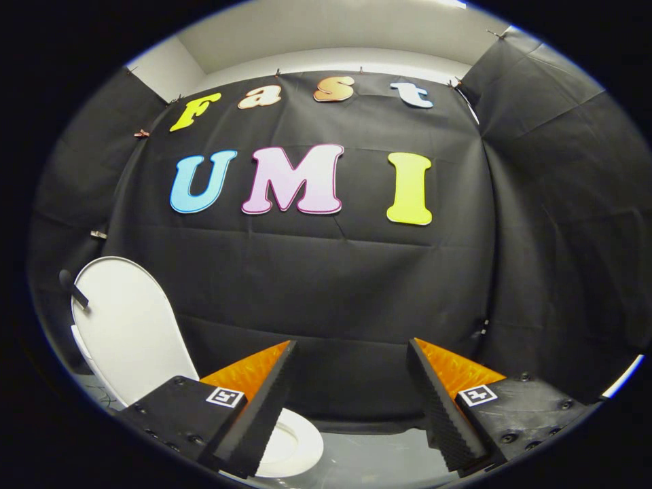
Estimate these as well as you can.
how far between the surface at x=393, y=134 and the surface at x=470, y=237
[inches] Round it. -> 23 in or so.
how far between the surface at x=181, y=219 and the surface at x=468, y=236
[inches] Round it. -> 46 in or so.
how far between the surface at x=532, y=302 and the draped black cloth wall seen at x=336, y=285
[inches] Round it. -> 27 in or so.
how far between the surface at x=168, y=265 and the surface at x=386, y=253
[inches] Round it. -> 35 in or so.
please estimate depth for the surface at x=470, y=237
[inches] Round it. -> Close to 27 in.
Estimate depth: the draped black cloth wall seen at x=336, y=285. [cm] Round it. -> 70 cm.
